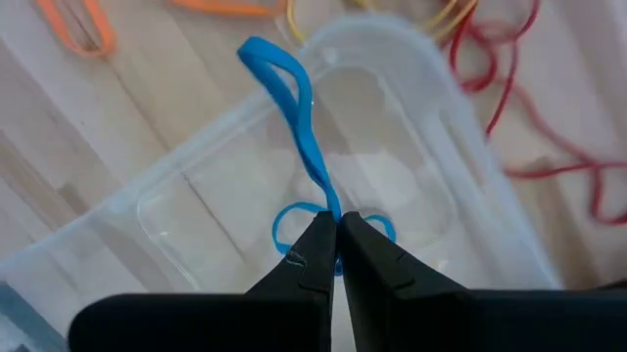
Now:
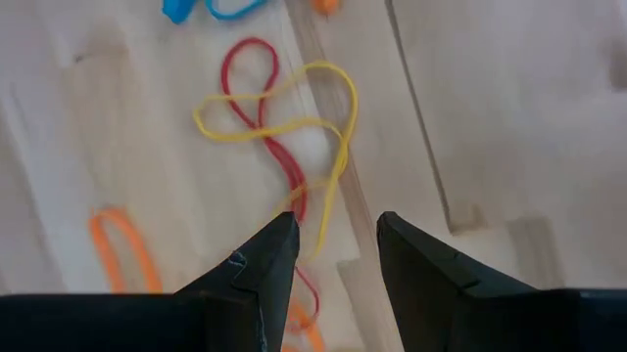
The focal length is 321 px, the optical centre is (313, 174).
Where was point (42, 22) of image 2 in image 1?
out of view
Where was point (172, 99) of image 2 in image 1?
out of view
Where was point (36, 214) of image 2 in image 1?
out of view
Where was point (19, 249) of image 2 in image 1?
out of view
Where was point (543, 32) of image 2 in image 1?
out of view
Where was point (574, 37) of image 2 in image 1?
out of view
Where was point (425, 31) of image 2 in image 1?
out of view
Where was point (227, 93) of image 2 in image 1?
out of view
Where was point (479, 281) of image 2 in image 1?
on the gripper
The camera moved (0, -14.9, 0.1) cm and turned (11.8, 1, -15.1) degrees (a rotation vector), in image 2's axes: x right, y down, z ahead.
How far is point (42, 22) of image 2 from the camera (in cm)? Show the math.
Match in image 1: out of view, so can't triangulate
Estimated depth ≈ 17.5 cm
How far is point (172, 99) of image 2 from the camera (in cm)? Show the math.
Match in image 1: out of view, so can't triangulate
Estimated depth ≈ 16.7 cm
